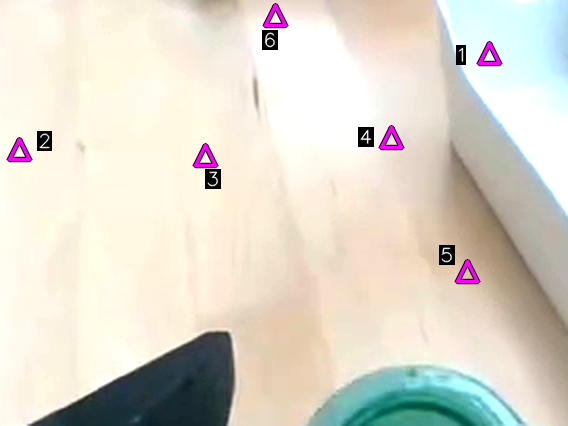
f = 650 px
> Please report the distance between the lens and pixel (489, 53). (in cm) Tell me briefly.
About 28.2cm from the camera.
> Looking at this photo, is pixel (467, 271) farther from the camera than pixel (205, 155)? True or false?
false
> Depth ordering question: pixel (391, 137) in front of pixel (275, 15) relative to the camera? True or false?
true
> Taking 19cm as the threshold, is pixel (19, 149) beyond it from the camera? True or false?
true
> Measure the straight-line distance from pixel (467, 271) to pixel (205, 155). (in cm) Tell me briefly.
~13.8cm
